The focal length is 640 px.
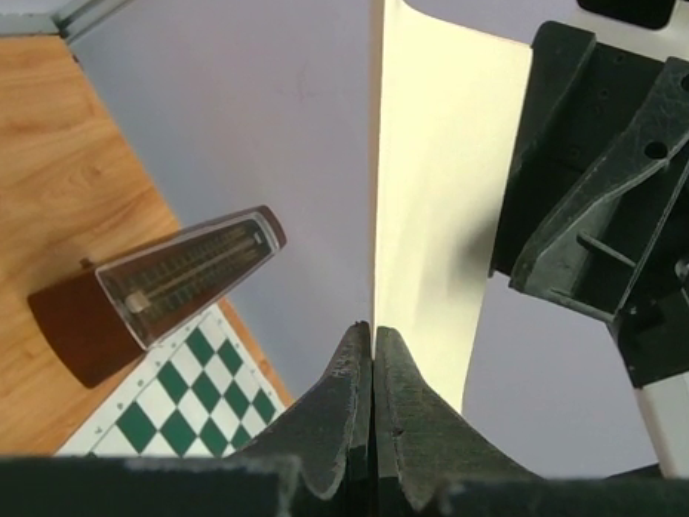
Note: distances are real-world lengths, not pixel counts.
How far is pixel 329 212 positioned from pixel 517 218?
0.582m

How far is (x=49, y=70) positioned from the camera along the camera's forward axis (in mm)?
690

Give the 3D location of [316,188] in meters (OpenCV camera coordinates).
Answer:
(-0.035, -0.088, 0.817)

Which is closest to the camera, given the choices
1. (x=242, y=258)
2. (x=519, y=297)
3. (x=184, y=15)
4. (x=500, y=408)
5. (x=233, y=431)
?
(x=242, y=258)

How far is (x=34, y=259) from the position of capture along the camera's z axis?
55.9 cm

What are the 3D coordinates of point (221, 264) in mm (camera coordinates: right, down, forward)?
(-97, 5, 516)

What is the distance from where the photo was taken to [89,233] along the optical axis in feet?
2.082

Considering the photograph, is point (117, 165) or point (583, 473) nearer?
point (117, 165)

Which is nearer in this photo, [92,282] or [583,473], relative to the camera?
[92,282]

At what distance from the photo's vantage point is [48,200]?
0.604 metres

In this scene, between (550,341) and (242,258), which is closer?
(242,258)

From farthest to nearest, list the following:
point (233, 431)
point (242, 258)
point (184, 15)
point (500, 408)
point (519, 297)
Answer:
point (500, 408) > point (519, 297) > point (184, 15) > point (233, 431) > point (242, 258)

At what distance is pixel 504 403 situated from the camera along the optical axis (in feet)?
2.884

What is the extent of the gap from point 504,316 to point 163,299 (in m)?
0.473

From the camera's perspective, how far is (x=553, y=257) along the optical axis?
7.92 inches

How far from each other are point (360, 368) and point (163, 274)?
1.426ft

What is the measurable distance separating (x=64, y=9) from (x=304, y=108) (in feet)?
0.984

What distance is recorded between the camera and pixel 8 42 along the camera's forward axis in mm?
648

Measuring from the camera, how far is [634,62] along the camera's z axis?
9.63 inches

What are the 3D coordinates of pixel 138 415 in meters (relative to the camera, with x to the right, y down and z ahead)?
(-0.184, 0.141, 0.584)

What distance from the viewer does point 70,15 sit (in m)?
0.772

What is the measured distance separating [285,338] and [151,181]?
27.4cm
